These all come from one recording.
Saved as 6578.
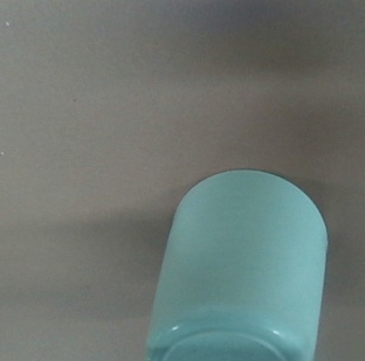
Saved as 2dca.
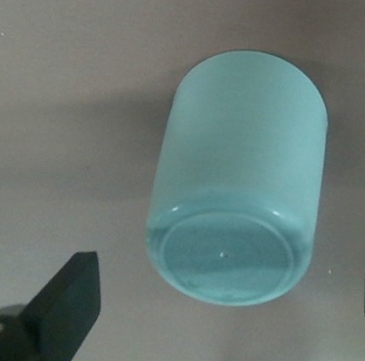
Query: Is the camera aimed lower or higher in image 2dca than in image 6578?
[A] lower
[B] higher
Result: A
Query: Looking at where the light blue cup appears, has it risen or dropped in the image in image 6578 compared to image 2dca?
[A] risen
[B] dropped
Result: B
